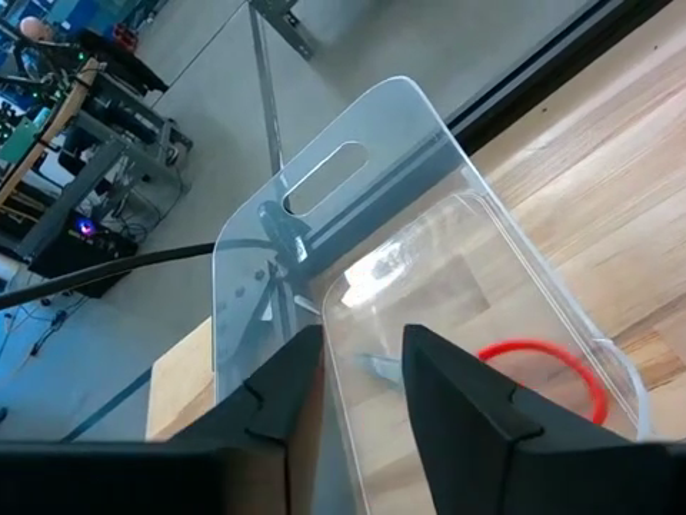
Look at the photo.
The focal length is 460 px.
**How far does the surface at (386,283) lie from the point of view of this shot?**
approximately 278 mm

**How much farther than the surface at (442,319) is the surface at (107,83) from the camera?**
approximately 2617 mm

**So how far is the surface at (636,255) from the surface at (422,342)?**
approximately 149 mm

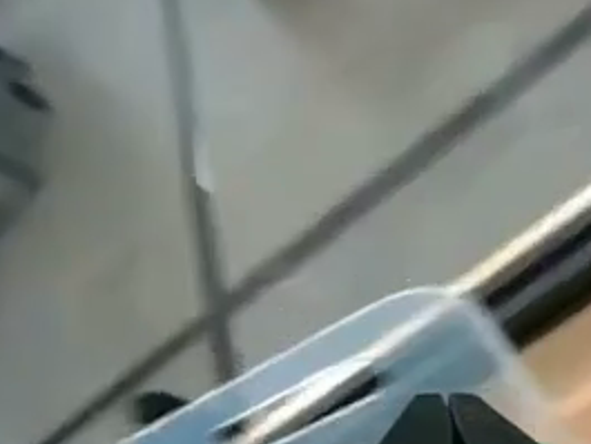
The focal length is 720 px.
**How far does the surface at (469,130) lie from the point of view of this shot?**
approximately 1596 mm

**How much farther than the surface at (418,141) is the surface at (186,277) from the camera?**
approximately 323 mm

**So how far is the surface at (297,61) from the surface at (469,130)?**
approximately 771 mm

